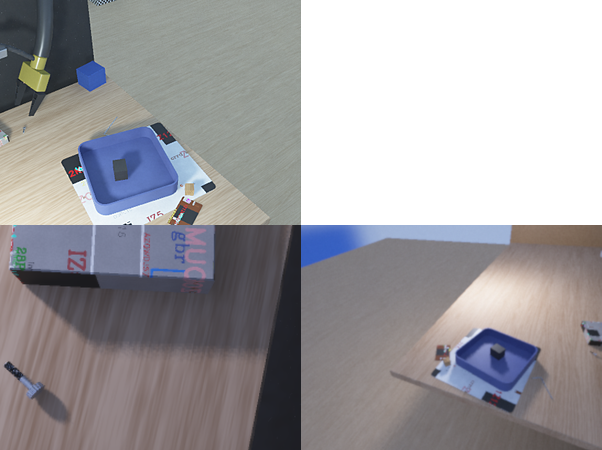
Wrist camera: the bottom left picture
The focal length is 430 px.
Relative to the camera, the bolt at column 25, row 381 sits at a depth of 22.0 cm.
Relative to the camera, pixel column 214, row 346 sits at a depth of 23.1 cm.
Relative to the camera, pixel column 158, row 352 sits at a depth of 23.0 cm.
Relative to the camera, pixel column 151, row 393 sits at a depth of 22.6 cm.
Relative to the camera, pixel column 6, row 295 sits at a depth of 23.5 cm.
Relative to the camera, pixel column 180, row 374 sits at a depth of 22.8 cm.
